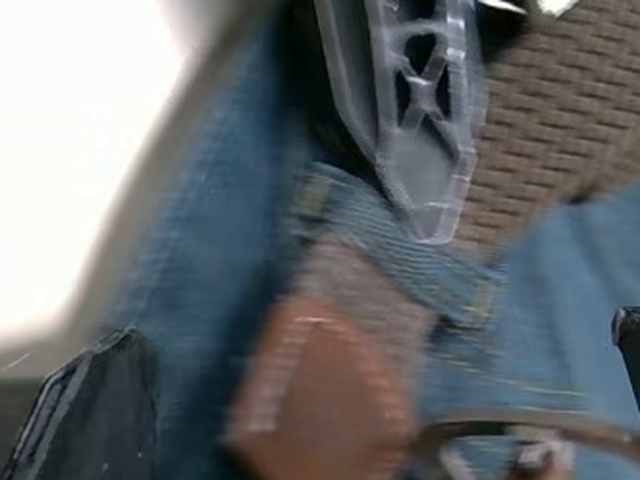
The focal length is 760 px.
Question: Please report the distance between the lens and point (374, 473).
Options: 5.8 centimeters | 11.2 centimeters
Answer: 11.2 centimeters

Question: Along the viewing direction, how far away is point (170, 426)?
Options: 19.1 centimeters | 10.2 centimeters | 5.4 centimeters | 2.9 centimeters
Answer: 10.2 centimeters

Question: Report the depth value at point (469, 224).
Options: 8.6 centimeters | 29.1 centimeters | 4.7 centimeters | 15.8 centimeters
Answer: 15.8 centimeters

